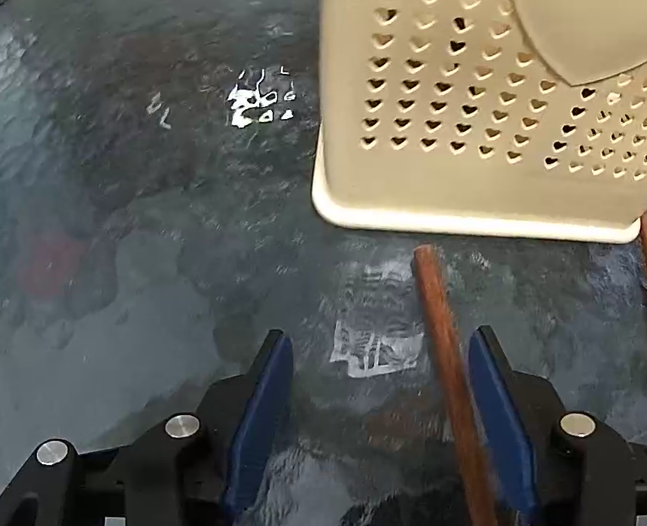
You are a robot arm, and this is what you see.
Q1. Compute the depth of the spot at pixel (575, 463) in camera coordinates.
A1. The z-distance from the camera to the spot at pixel (575, 463) is 2.7 in.

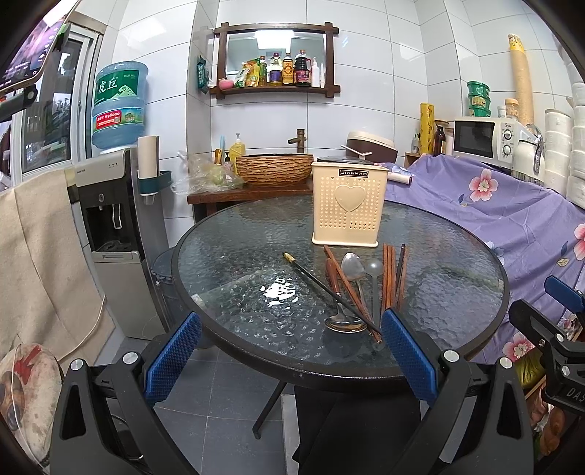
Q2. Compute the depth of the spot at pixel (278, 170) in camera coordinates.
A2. The z-distance from the camera to the spot at pixel (278, 170) is 36.6 in.

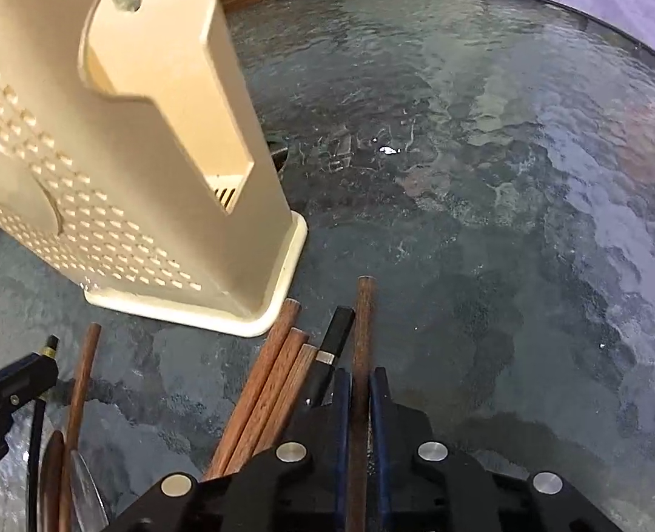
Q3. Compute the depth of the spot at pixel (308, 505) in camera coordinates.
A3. The z-distance from the camera to the spot at pixel (308, 505) is 2.4 in.

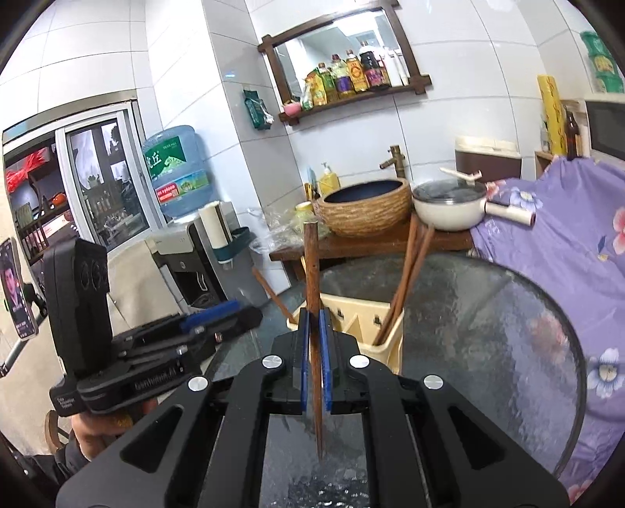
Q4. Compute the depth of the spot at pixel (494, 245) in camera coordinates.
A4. The z-distance from the camera to the spot at pixel (494, 245) is 23.3 in.

